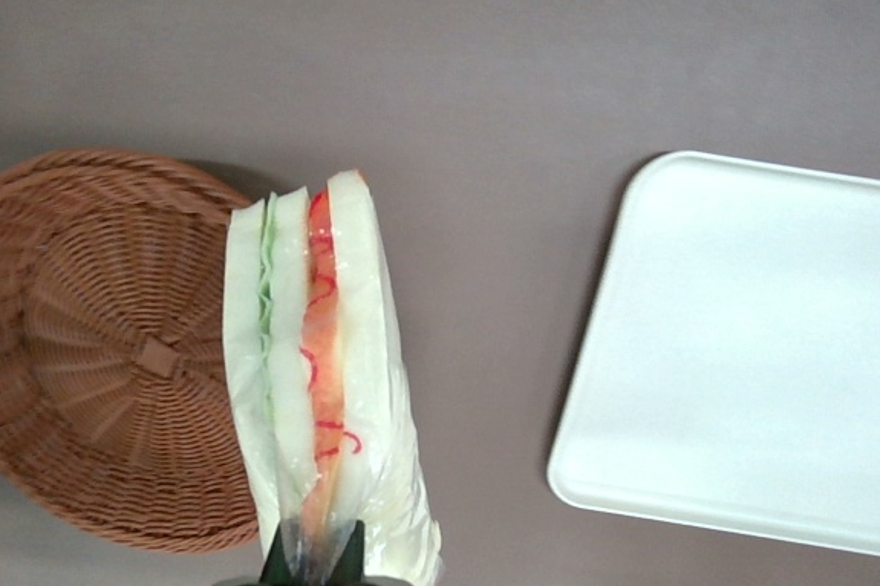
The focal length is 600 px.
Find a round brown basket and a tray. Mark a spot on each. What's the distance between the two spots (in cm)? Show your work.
Round brown basket: pixel (69, 348), depth ≈ 44.2 cm
Tray: pixel (727, 332), depth ≈ 40.8 cm
Difference in the image plane ≈ 47.3 cm
Depth difference = 44.2 - 40.8 = 3.4 cm
Straight-line distance = sqrt(difference in the image plane^2 + depth difference^2) = sqrt(47.3^2 + 3.4^2) = 47.4 cm
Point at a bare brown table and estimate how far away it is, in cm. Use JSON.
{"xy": [513, 164], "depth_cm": 38.0}
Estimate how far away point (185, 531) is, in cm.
45.7
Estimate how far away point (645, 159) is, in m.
0.373
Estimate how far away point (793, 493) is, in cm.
45.2
